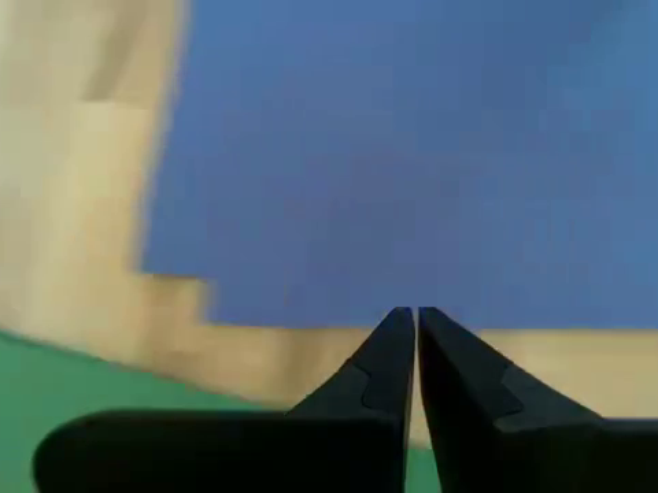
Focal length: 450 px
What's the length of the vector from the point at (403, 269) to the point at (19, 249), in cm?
about 12.7 cm
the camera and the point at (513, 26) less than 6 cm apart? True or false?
false
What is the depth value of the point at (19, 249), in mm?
about 157 mm
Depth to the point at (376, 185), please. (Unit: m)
about 0.137 m
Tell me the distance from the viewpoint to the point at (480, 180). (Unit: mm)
about 131 mm
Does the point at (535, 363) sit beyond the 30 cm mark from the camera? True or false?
false
